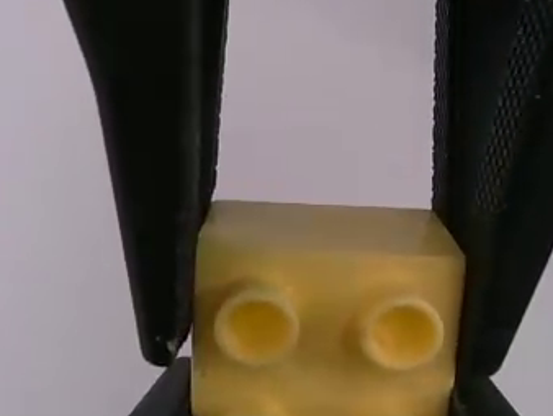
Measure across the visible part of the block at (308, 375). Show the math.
Real size ~ 3.2 cm
Opposite edges: (192, 370), (452, 383)
Apparent size = sqrt((452 - 192)**2 + (383 - 370)**2) = 260 px
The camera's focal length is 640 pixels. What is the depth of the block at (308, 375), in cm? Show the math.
Depth = focal length * real size / apparent size = 640 * 3.2 / 260 = 7.9 cm
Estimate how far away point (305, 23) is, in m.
0.43
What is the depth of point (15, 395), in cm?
28.6
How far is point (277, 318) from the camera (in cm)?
7.4
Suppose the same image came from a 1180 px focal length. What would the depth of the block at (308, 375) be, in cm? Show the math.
Depth = focal length * real size / apparent size = 1180 * 3.2 / 260 = 14.5 cm
